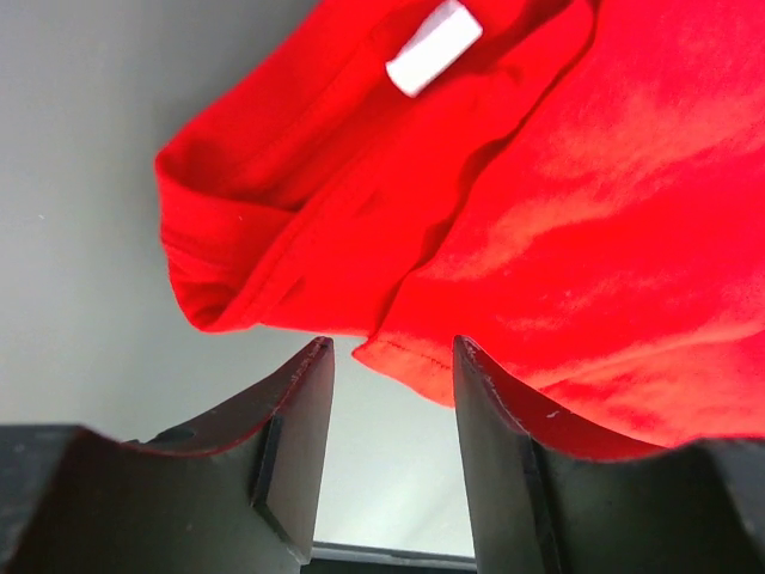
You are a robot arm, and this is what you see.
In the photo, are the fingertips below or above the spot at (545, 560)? above
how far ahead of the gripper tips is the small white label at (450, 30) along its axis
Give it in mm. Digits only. 48
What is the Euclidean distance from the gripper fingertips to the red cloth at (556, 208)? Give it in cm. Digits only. 7.4
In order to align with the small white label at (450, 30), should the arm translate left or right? right
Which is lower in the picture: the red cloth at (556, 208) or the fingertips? the fingertips
